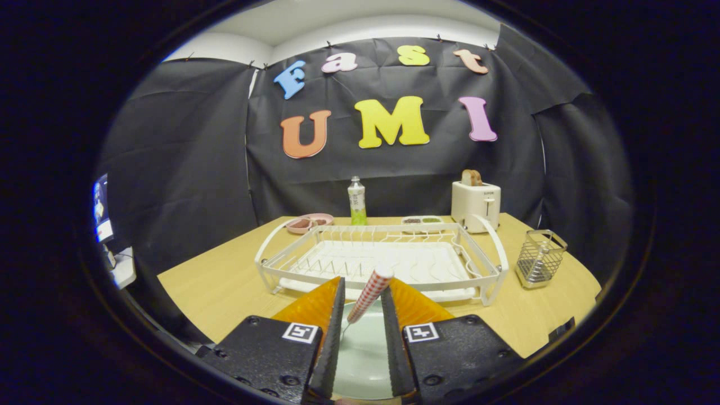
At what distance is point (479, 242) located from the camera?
442mm

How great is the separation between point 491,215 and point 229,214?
1197mm

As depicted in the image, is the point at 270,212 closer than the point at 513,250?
No

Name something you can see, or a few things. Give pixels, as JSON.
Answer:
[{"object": "basket", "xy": [540, 258]}, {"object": "plate", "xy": [360, 349]}, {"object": "rack", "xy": [382, 261]}]

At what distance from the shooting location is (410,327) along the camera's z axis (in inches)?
2.52

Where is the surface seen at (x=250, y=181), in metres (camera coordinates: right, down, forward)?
(-0.705, -0.178, 0.936)

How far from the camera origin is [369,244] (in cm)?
47.6

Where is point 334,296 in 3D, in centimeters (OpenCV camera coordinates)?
(-2.0, 6.9, 10.6)

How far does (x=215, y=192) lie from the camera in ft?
2.335

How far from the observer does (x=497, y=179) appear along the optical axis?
771 millimetres

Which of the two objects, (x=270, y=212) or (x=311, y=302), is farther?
(x=270, y=212)

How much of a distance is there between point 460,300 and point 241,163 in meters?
1.188

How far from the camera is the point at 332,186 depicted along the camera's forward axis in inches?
36.53

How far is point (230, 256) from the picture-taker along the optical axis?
435mm

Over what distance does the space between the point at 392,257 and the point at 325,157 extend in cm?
71.9

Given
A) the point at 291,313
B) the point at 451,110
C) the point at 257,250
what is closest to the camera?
the point at 291,313

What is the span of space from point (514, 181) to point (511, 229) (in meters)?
0.489

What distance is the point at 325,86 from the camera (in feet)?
2.688
